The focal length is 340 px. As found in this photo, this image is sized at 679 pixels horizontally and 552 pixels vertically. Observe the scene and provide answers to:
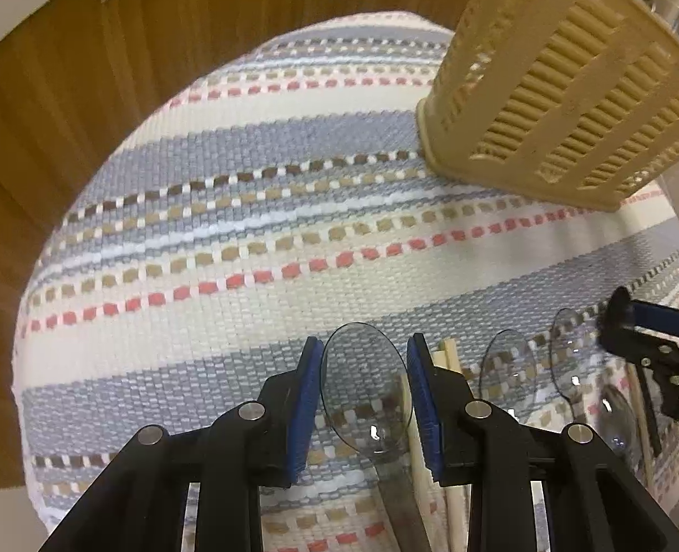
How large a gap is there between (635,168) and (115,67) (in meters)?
0.60

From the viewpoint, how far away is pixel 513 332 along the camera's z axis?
16.2cm

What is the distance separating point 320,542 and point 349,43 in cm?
32.0

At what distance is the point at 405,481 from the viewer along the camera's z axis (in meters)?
0.13

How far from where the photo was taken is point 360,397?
142mm

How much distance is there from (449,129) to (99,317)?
0.20 m

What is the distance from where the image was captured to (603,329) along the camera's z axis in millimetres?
165

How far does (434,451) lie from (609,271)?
21.2 centimetres

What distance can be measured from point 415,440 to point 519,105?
0.537 feet

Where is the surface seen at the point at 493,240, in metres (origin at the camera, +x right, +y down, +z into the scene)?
(0.087, -0.020, 0.180)

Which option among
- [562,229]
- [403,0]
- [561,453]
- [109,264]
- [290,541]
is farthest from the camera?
[403,0]

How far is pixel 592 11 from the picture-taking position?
0.237 ft

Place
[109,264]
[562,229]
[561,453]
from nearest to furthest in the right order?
1. [561,453]
2. [109,264]
3. [562,229]

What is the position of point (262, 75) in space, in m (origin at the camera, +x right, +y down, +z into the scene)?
(-0.054, -0.133, 0.198)

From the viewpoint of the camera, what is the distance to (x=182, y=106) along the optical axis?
181 mm

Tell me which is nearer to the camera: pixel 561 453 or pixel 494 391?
pixel 561 453

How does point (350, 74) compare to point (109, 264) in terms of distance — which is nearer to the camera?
point (109, 264)

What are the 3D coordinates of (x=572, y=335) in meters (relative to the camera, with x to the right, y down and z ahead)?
(0.138, 0.037, 0.167)

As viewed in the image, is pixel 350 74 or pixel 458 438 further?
pixel 350 74

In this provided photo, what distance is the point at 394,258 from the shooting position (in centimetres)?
16.7

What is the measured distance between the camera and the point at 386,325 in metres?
0.15

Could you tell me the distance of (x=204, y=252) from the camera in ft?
0.51
